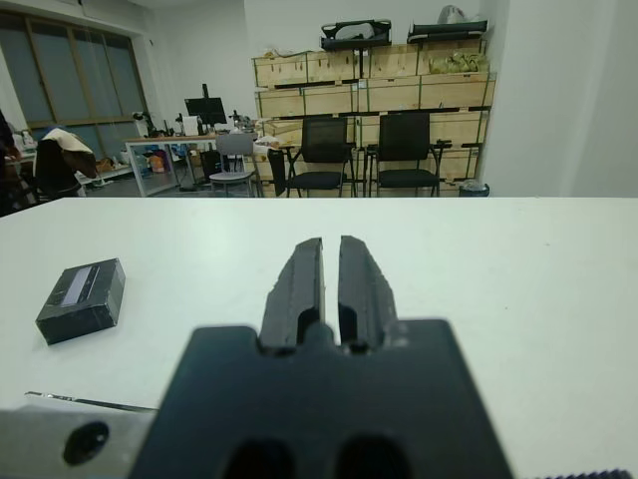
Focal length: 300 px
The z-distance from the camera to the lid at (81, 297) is 0.27 m.
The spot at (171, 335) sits 0.26 m from the camera.
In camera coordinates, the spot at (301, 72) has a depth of 3.30 m.
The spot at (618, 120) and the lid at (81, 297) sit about 2.33 m from each other.
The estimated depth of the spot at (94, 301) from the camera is 0.27 m.
